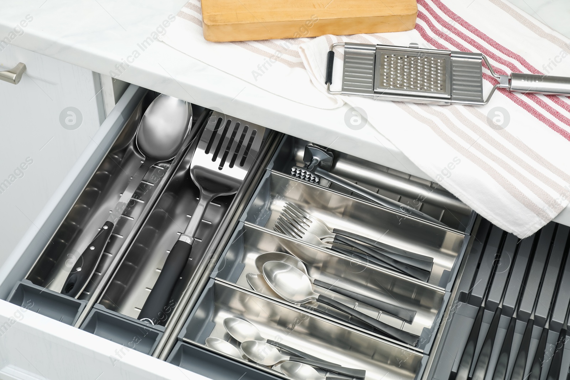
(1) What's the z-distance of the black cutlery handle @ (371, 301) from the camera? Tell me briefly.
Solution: About 103.0 centimeters from the camera.
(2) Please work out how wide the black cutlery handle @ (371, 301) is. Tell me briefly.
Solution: Something like 0.9 centimeters.
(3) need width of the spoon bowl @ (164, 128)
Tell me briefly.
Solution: Looks like 6.3 centimeters.
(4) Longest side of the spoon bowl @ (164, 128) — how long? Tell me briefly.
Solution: Roughly 9.2 centimeters at its longest.
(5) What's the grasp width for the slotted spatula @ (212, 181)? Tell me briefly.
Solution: Around 6.5 centimeters, I'd say.
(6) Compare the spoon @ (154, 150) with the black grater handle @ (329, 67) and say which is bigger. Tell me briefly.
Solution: The spoon.
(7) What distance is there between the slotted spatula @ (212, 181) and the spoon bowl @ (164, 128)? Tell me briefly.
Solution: 10.1 centimeters
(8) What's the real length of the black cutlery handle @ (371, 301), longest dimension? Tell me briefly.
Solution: About 13.1 centimeters.
